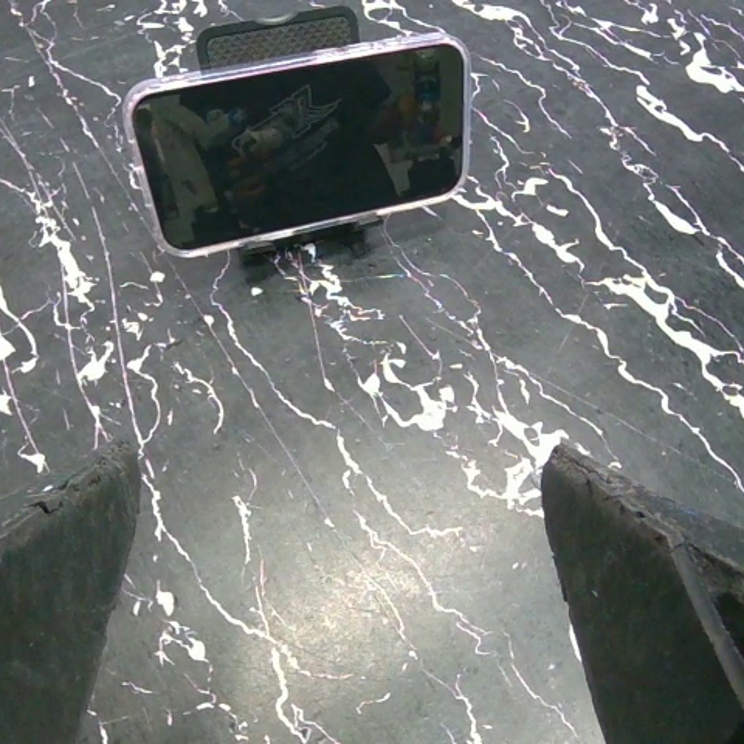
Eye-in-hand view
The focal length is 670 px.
### With the gripper camera view in mind, would the phone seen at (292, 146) be narrower than 3 cm?
No.

### Where the phone seen at (292, 146) currently is, that's where the black stand seen at (245, 42) should go; what's the move in the camera's left/right, up/down and forward/back directions?
1.7 cm to the right, 3.6 cm down, 1.9 cm forward.

